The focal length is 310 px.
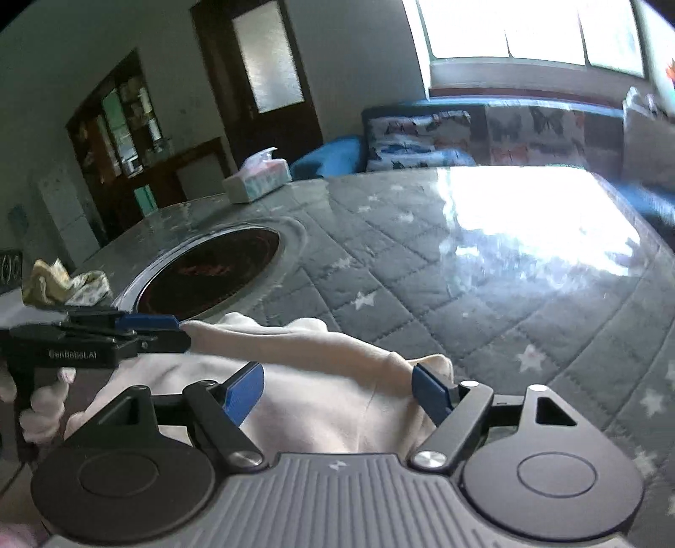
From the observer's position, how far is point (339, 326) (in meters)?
0.248

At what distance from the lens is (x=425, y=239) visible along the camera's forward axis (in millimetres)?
329

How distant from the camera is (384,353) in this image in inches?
6.97

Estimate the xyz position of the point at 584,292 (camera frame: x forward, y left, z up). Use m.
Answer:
(0.206, -0.209, 0.000)

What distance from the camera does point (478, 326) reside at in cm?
21.3

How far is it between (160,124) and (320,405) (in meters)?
3.116

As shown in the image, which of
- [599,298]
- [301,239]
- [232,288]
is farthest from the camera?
[301,239]

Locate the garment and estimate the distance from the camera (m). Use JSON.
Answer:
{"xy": [320, 379], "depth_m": 0.176}

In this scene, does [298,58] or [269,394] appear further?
[298,58]

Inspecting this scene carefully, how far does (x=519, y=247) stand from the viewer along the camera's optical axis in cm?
27.9

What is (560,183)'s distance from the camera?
0.384 m

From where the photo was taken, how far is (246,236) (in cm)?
45.8

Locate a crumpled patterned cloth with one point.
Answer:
(63, 282)

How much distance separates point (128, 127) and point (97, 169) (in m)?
0.915

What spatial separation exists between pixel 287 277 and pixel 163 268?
0.265m

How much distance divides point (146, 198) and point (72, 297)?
11.219ft

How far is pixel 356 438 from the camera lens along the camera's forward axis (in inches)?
5.32

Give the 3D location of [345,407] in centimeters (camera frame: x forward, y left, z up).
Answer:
(14.9, -0.4, -5.7)

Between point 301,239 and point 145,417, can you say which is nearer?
point 145,417
